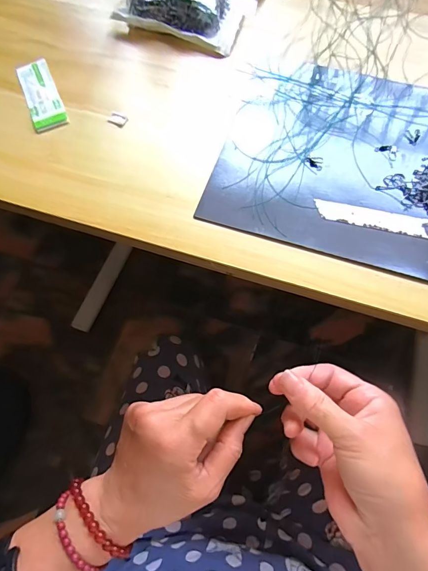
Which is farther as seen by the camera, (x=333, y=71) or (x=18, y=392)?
(x=18, y=392)

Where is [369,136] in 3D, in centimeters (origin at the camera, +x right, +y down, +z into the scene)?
(13.8, -13.1, 34.1)

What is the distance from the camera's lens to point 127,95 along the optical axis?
14.69 inches

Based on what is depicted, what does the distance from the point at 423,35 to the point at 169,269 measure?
2.775ft

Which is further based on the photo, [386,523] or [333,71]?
[333,71]

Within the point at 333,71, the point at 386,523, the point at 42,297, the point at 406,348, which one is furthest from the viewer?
the point at 42,297

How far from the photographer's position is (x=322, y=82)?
0.374 m

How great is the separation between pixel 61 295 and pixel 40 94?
0.886 metres

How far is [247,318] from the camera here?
3.815 ft

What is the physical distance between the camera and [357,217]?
30.7cm

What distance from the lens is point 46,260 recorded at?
119.3 centimetres

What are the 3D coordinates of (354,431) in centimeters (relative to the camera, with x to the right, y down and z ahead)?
(9.0, 9.4, 23.1)

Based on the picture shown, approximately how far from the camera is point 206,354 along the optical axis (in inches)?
45.47

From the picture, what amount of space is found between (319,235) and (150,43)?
0.282 metres

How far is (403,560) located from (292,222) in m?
0.241

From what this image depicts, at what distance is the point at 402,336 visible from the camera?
41.38 inches

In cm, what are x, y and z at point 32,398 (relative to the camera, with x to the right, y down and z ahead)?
(-55.1, 34.7, 110.1)

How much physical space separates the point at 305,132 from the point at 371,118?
2.46 inches

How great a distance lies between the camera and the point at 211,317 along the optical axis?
1.167m

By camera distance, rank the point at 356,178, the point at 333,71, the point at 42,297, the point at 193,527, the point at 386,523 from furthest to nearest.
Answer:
the point at 42,297
the point at 193,527
the point at 333,71
the point at 356,178
the point at 386,523

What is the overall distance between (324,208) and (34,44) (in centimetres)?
35.0

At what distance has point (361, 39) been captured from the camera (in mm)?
397

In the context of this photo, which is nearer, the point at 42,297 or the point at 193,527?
the point at 193,527
